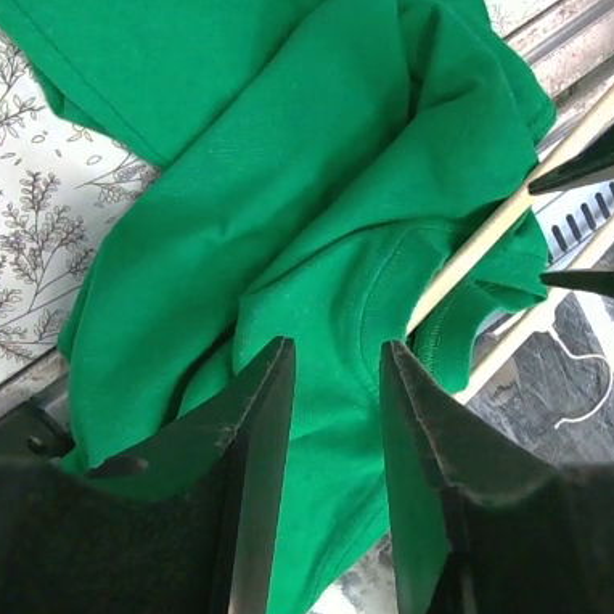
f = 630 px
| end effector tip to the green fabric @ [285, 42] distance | 0.153 m |
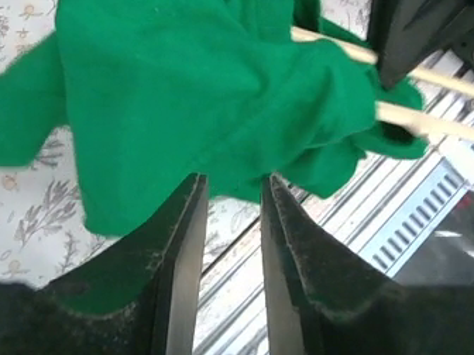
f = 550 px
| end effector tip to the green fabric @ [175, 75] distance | 0.080 m |
